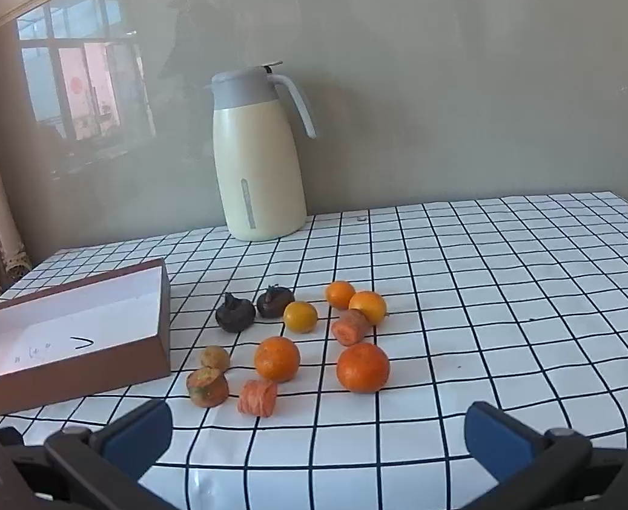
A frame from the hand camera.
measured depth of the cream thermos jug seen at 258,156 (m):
0.66
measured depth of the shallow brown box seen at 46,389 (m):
0.37
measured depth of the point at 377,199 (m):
0.78
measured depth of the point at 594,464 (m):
0.07
